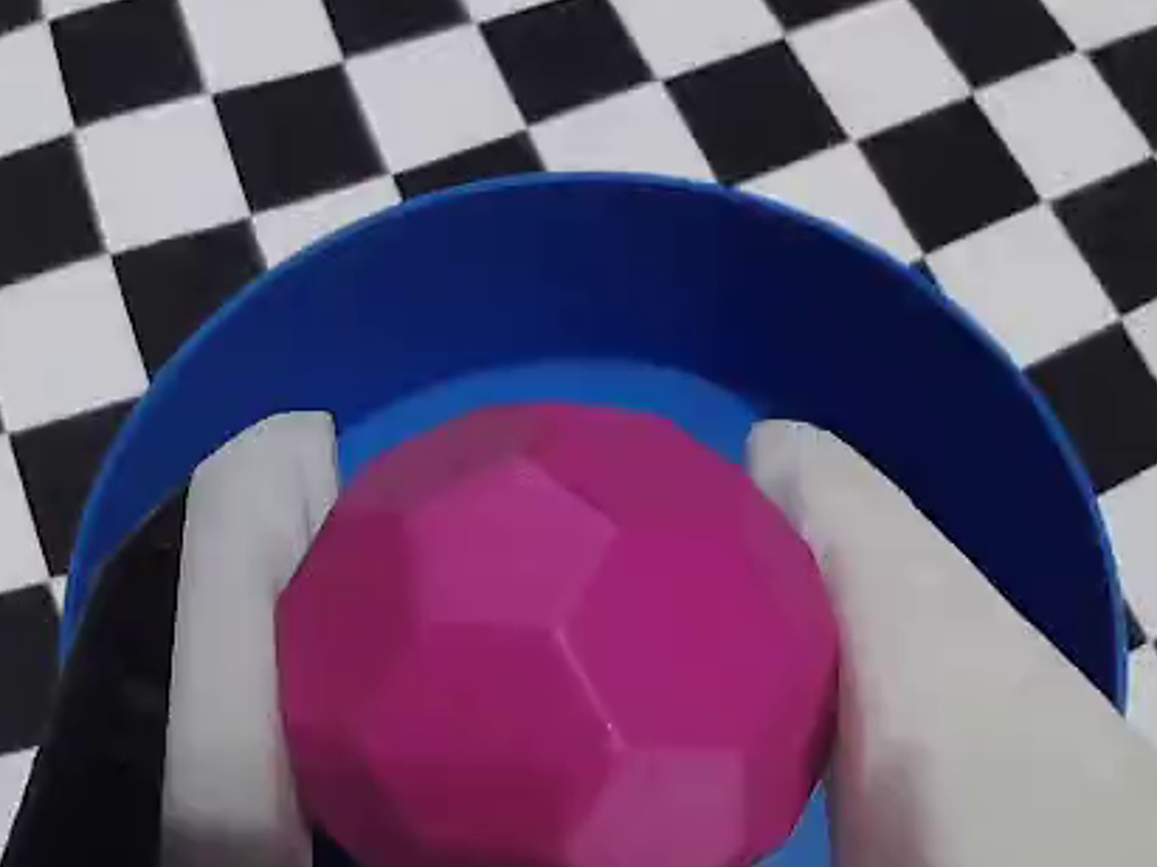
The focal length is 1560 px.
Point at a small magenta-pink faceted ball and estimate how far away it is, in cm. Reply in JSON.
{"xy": [558, 631], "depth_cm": 7.5}
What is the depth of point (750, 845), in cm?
7.8
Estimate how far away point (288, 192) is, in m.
0.205
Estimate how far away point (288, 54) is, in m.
0.216
